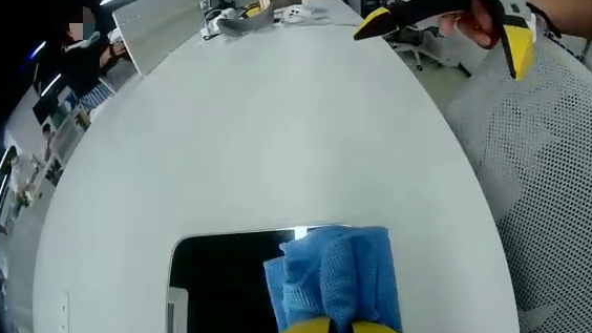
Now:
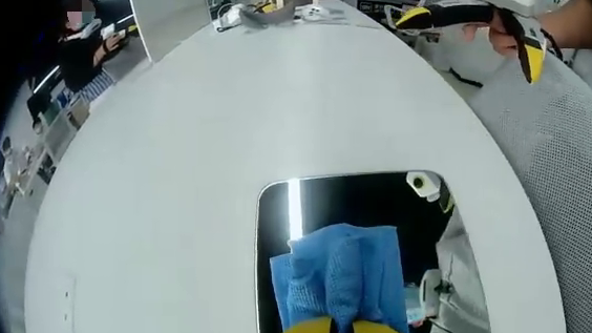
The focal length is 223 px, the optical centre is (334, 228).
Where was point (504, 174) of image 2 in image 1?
[469, 212]
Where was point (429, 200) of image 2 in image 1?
hidden
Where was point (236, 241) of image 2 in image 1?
[159, 288]
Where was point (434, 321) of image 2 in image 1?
out of view
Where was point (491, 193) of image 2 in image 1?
[438, 244]
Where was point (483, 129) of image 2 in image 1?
[453, 144]
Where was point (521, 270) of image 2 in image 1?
out of view
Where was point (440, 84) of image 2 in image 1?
[409, 86]
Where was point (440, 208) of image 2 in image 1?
hidden
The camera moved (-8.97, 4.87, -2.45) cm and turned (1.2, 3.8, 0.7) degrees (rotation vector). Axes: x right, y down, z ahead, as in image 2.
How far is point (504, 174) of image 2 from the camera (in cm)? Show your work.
In image 1: (469, 212)
Lens distortion: too large to triangulate
Depth: about 19.0 cm
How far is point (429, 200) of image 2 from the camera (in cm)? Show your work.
In image 1: hidden, so can't triangulate
Depth: about 17.2 cm
